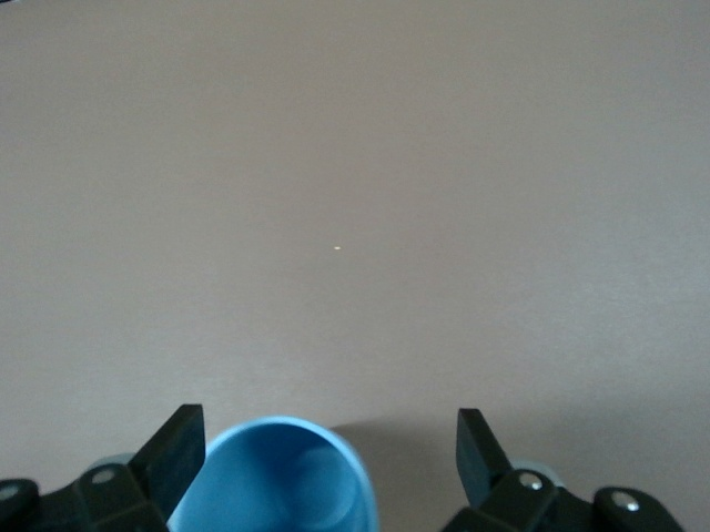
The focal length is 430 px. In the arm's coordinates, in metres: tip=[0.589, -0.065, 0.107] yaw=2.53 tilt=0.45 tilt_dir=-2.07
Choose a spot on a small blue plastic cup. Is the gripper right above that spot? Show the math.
Small blue plastic cup: at (280, 473)
Going straight down, the gripper lands at: (339, 433)
Gap right in the picture ≈ -0.041 m
Gap up in the picture ≈ -0.021 m
Picture right, in the arm's axes = (cos(yaw), sin(yaw)) = (cos(2.53), sin(2.53)) = (-0.819, 0.574)
Picture up, in the arm's axes = (-sin(yaw), cos(yaw)) = (-0.574, -0.819)
Move = gap right · picture right + gap up · picture up = -0.041 · (-0.819, 0.574) + (-0.021) · (-0.574, -0.819) = (0.046, -0.006) m
Goal = tip + move = (0.589, -0.065) + (0.046, -0.006) = (0.635, -0.071) m
Length of the move = √(0.046² + (-0.006)²) = 0.046 m
Lined up (within 0.02 m)? 0.046 ≥ 0.02, so no
